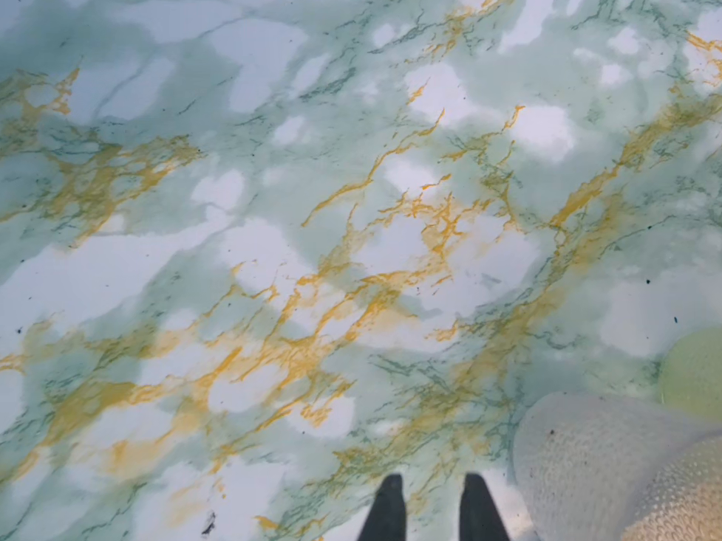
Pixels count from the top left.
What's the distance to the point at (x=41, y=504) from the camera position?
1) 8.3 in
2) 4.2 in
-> 1
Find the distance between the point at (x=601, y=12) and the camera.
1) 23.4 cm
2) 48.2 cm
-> 1
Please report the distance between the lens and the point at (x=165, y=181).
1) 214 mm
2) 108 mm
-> 1
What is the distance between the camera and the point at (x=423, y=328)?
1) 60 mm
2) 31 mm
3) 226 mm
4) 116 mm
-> 3
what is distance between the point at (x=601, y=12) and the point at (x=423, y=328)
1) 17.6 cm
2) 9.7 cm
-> 1
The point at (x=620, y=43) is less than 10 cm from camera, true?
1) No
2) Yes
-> 1
